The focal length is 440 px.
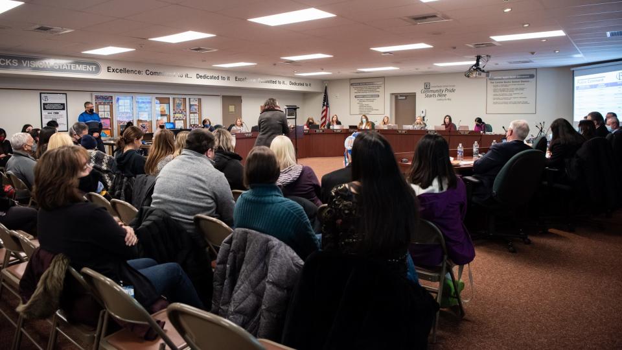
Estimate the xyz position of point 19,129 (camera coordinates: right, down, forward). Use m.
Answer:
(-6.68, -1.03, 10.08)

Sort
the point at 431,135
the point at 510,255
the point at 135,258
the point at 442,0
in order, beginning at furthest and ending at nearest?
1. the point at 442,0
2. the point at 510,255
3. the point at 431,135
4. the point at 135,258

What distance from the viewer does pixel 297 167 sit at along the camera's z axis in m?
3.35

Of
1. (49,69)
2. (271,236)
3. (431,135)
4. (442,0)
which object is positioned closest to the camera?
(271,236)

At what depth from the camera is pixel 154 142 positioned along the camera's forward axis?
3.78 meters

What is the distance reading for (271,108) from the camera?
6.67 m

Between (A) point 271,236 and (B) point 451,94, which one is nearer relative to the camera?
(A) point 271,236

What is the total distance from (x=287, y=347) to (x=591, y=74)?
41.4ft

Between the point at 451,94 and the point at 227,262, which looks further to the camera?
the point at 451,94

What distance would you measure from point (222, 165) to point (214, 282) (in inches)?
70.3

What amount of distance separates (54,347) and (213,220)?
1.28 metres

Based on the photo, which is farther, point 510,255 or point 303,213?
point 510,255

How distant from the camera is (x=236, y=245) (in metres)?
1.99

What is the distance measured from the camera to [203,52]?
9516 mm

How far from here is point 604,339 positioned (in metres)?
2.73

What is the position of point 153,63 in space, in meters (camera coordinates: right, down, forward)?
(-4.13, -2.91, 11.53)

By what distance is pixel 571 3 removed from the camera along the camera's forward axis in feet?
17.5

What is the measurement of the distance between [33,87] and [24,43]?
2.37m

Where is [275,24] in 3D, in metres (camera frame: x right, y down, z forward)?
(-0.54, -2.26, 6.62)

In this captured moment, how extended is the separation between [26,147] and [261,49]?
5.37 meters

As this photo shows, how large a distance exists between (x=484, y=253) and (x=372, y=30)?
13.7 feet

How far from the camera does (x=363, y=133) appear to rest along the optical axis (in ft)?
5.74

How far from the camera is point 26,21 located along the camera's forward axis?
6277 millimetres
